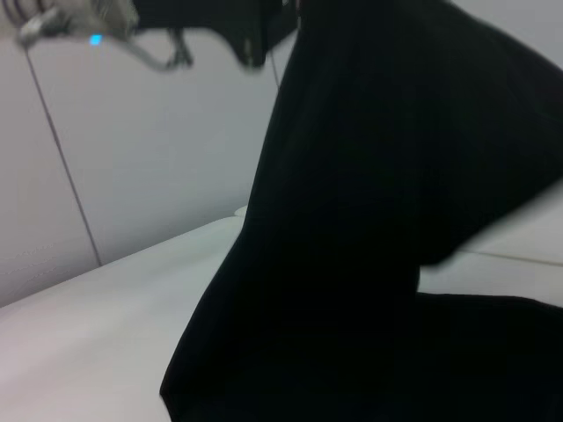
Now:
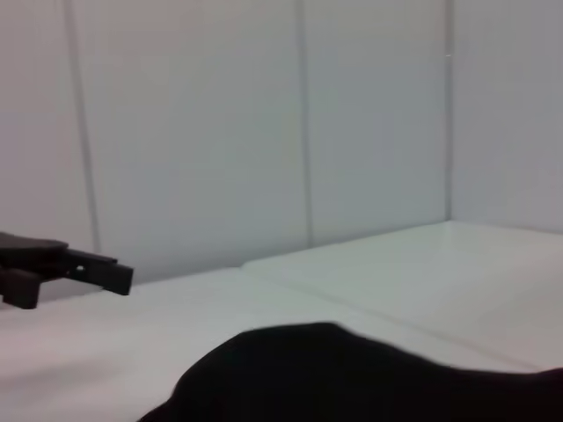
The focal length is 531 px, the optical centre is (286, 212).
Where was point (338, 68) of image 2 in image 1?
out of view
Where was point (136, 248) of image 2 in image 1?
[126, 215]
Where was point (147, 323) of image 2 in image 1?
[148, 287]
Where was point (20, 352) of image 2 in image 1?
[31, 339]
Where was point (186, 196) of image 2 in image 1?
[164, 154]
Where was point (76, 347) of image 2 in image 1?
[83, 323]
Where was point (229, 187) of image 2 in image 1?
[205, 137]
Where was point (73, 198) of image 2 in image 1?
[50, 179]
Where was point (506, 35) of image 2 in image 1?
out of view
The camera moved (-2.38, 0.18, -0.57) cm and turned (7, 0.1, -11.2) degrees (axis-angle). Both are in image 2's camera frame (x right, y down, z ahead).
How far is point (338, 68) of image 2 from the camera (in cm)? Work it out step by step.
In image 1: out of view, so can't triangulate
Depth ~ 101.6 cm
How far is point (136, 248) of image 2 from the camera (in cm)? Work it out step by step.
In image 1: (126, 215)
Lens distortion: small
Corrected for the turn = (126, 215) rotated by (-7, -0.1, 11.2) degrees = (120, 248)
Shift in x = 120 - 136 = -16 px
Pixels from centre = 120 - 286 = -166 px
Depth = (focal length * move right - pixels from centre * move ahead) / shift = (531 * (-2.38) - (-166) * (-0.57)) / (-16) = (-1263.78 - 94.62) / (-16) = -1358.4 / (-16) = 84.9 cm
